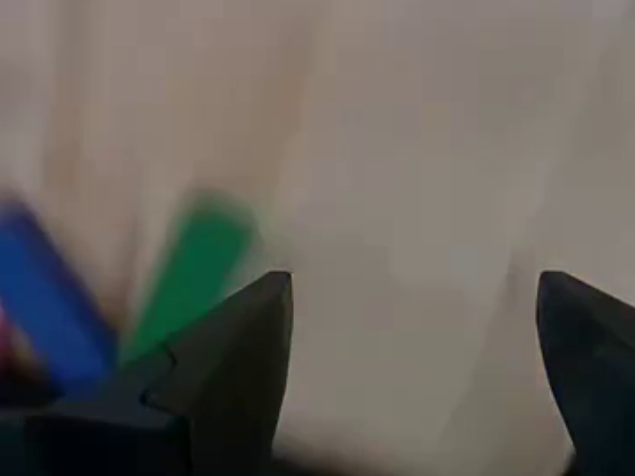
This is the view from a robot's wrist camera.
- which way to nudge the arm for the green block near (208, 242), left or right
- Left.
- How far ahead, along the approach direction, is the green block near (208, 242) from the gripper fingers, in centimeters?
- 9.9 cm.
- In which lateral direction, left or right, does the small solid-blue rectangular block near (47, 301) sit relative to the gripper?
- Left.
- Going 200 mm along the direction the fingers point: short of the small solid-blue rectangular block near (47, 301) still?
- No.
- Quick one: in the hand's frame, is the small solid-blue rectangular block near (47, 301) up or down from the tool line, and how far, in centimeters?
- 5.9 cm down.
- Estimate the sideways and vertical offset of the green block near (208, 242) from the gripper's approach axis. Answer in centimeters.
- 7.0 cm left, 3.2 cm down.
